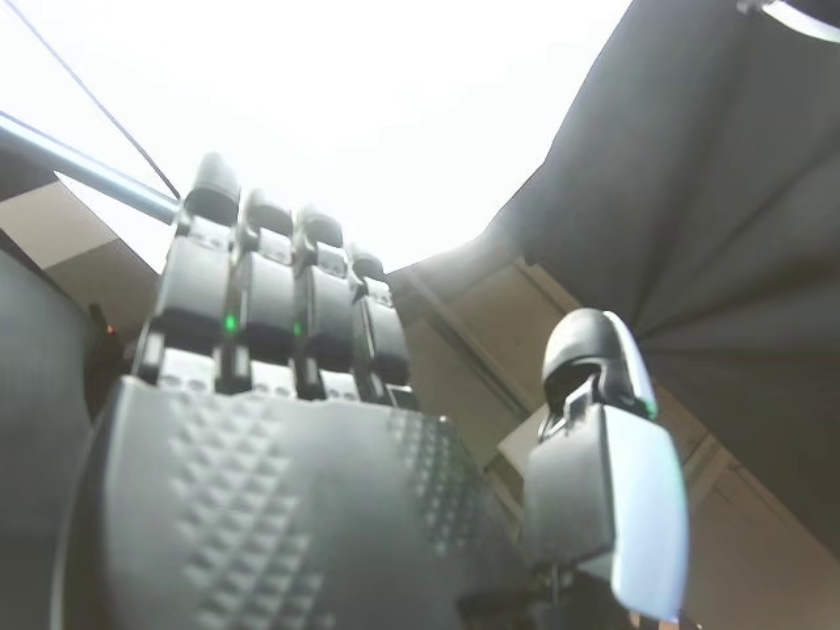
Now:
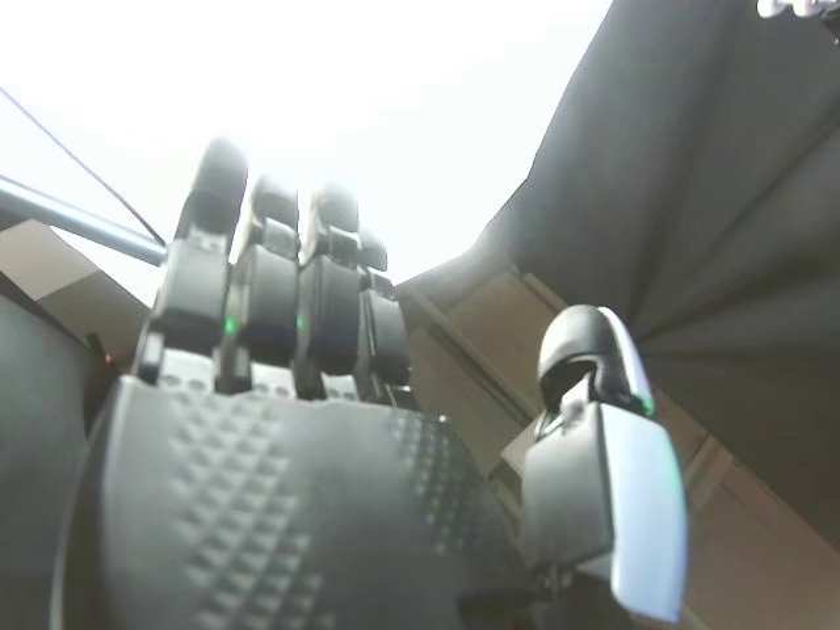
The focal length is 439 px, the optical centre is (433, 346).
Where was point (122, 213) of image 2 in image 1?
[142, 170]
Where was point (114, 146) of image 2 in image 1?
[139, 98]
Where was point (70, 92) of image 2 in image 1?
[98, 36]
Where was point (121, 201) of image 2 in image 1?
[142, 157]
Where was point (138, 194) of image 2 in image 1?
[160, 152]
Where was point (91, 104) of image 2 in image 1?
[119, 50]
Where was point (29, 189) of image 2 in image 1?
[50, 138]
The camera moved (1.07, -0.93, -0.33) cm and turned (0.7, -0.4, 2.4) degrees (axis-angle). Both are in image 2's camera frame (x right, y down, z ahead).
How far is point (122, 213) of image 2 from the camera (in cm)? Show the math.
In image 1: (142, 170)
Lens distortion: small
Corrected for the turn = (142, 170) rotated by (-0.7, 0.4, -2.4) degrees = (141, 189)
Disparity in y = 189 − 213 = -24 px
Pixels from centre = 189 − 346 = -157 px
Depth = (focal length × move down − pixels from centre × move ahead) / disparity = (439 × (-0.93) − (-157) × (-0.33)) / (-24) = (-408.27 − 51.81) / (-24) = -460.08 / (-24) = 19.2 cm
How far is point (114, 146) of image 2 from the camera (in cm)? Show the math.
In image 1: (139, 98)
Lens distortion: too large to triangulate
Depth ≈ 16.8 cm
